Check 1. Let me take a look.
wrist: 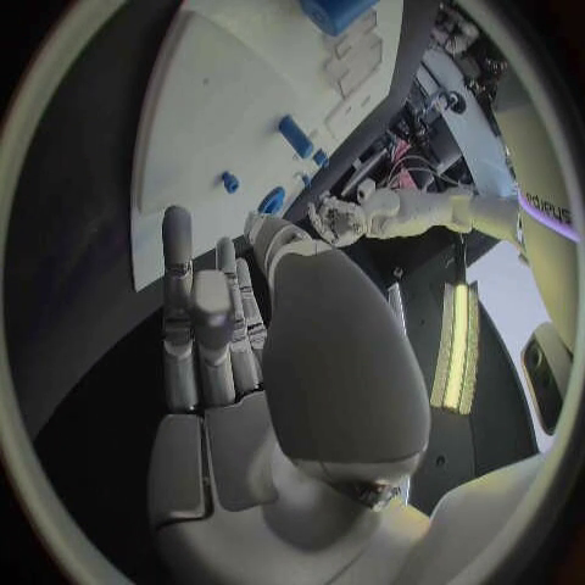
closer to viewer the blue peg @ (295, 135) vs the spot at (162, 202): The spot at (162, 202).
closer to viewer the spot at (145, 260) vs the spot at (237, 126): The spot at (237, 126).
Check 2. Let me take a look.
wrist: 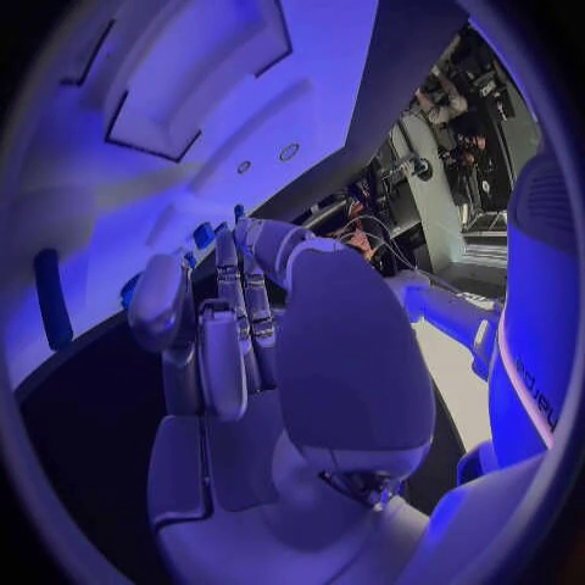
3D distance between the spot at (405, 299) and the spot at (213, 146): 0.465 meters.
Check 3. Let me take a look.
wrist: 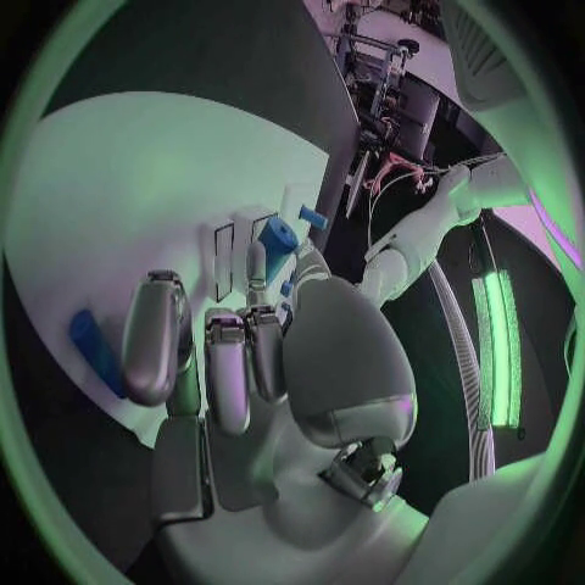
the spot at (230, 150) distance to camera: 0.096 meters.
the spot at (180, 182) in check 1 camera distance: 0.106 meters.
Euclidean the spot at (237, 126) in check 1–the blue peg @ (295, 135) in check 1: 0.059 meters.
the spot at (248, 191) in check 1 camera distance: 0.213 meters.
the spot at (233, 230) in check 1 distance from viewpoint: 0.285 meters.
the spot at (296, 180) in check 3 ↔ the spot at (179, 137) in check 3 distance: 0.166 meters.
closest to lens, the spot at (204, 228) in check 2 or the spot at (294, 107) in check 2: The spot at (294, 107) in check 2.
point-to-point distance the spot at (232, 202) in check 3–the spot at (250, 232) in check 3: 0.025 meters.
